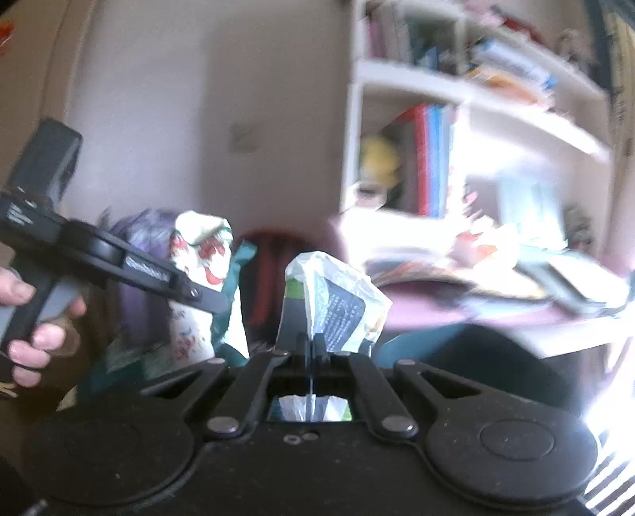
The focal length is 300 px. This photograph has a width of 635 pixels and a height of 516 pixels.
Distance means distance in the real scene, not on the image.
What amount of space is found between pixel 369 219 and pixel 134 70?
909 millimetres

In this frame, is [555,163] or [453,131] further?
[555,163]

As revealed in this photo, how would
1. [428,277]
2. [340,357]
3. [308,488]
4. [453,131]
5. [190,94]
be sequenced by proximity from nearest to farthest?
1. [308,488]
2. [340,357]
3. [428,277]
4. [453,131]
5. [190,94]

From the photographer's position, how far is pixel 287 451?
0.05m

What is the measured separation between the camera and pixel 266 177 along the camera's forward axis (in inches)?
32.53

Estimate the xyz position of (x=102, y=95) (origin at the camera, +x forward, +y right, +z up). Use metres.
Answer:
(0.687, -0.727, 0.596)

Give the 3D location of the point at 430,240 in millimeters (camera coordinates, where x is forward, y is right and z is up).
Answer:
(685, 288, 68)

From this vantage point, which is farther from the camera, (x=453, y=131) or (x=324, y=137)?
(x=324, y=137)

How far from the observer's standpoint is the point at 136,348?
2.324ft

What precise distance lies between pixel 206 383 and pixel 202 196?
2.805ft

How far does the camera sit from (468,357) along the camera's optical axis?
0.36 m

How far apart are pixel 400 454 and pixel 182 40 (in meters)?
1.08

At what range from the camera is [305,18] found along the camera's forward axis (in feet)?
2.19

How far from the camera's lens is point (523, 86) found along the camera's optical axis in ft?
1.70

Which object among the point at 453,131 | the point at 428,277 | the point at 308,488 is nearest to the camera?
the point at 308,488

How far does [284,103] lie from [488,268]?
0.69 m

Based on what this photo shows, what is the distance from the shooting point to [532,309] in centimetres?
40.0

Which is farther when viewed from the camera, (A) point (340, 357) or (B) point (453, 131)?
(B) point (453, 131)

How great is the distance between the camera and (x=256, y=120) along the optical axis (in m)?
0.78

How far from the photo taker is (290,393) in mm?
93

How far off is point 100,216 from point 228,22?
775 mm

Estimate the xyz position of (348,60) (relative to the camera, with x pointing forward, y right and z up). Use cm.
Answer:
(72.0, 10.6, 62.6)

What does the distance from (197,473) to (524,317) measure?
504 mm
